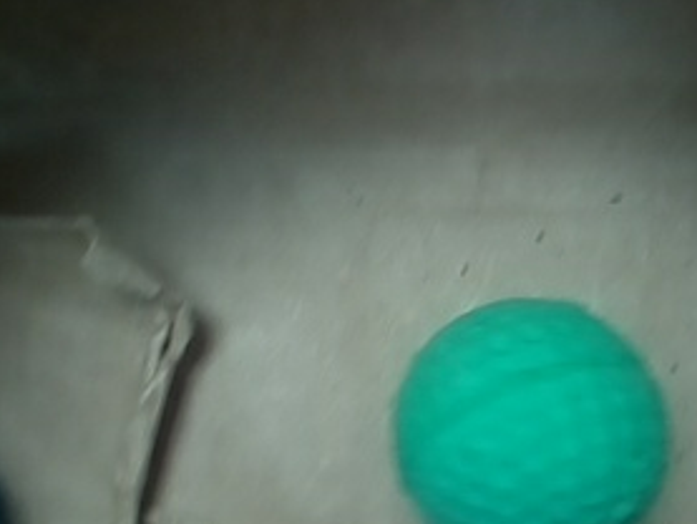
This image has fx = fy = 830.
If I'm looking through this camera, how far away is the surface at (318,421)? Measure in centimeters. 14.0 cm
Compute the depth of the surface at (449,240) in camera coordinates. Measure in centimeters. 14.3 cm
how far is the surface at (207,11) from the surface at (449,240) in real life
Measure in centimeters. 5.3 cm
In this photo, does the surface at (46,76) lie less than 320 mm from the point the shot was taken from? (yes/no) Yes
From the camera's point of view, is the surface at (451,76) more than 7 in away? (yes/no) No
